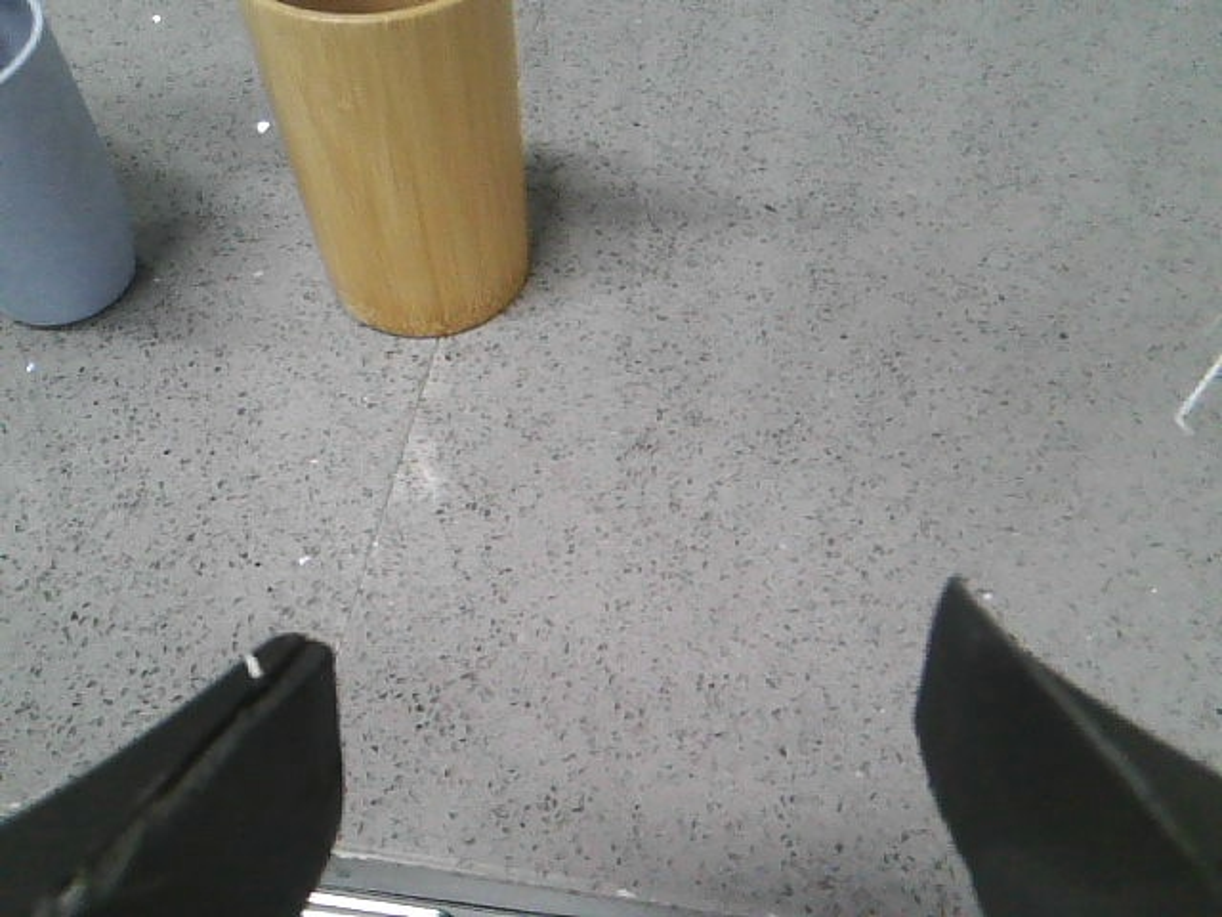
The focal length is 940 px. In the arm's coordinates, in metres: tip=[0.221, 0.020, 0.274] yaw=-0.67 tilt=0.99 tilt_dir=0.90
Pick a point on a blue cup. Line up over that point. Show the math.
Blue cup: at (54, 193)
Going straight down, the gripper lands: below the picture
Gap right in the picture ≈ -0.189 m
Gap up in the picture ≈ 0.214 m
Picture right, in the arm's axes = (cos(yaw), sin(yaw)) = (cos(-0.67), sin(-0.67)) = (0.784, -0.621)
Picture up, in the arm's axes = (-sin(yaw), cos(yaw)) = (0.621, 0.784)
Move = gap right × picture right + gap up × picture up = -0.189 × (0.784, -0.621) + 0.214 × (0.621, 0.784) = (-0.015, 0.285) m
Target = tip + move = (0.221, 0.020) + (-0.015, 0.285) = (0.206, 0.305) m
Length of the move = √((-0.015)² + 0.285²) = 0.285 m
Lined up already (within 0.02 m)? 0.285 ≥ 0.02, so no
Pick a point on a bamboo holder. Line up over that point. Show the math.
Bamboo holder: at (400, 153)
Going straight down, the gripper lands: below the picture
Gap right in the picture ≈ -0.066 m
Gap up in the picture ≈ 0.199 m
Picture right, in the arm's axes = (cos(yaw), sin(yaw)) = (cos(-0.67), sin(-0.67)) = (0.784, -0.621)
Picture up, in the arm's axes = (-sin(yaw), cos(yaw)) = (0.621, 0.784)
Move = gap right × picture right + gap up × picture up = -0.066 × (0.784, -0.621) + 0.199 × (0.621, 0.784) = (0.072, 0.197) m
Target = tip + move = (0.221, 0.020) + (0.072, 0.197) = (0.293, 0.217) m
Length of the move = √(0.072² + 0.197²) = 0.210 m
Lined up already (within 0.02 m)? 0.210 ≥ 0.02, so no
